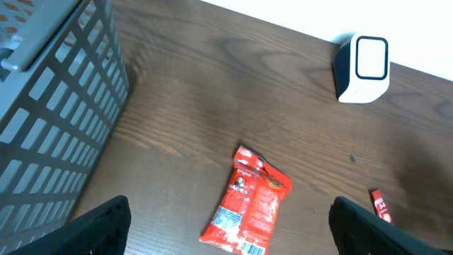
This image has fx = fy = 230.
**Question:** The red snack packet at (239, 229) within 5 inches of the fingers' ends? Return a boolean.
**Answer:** False

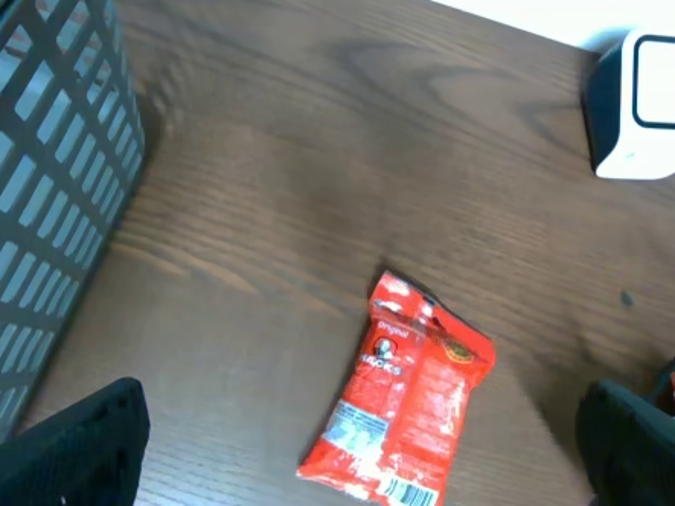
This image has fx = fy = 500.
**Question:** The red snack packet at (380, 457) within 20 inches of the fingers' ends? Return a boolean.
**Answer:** True

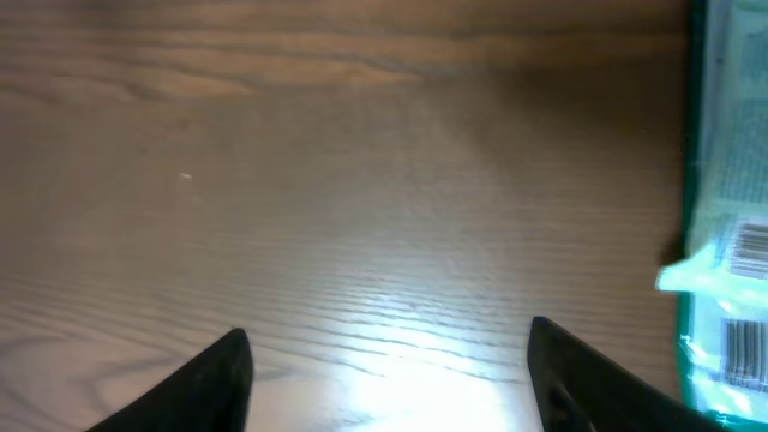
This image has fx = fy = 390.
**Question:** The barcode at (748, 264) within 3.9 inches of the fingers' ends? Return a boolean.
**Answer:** False

